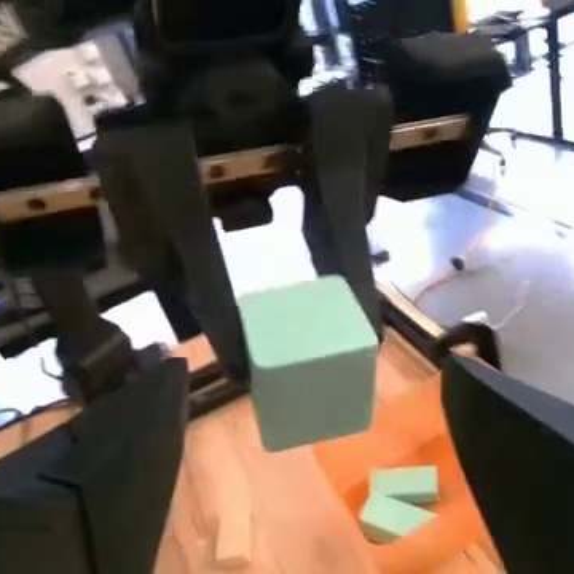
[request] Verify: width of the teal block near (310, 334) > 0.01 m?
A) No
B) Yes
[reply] B
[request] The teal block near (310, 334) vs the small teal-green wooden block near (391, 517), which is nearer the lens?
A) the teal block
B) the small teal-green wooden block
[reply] A
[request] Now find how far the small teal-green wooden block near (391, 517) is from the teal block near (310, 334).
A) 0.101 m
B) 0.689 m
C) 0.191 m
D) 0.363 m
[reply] D
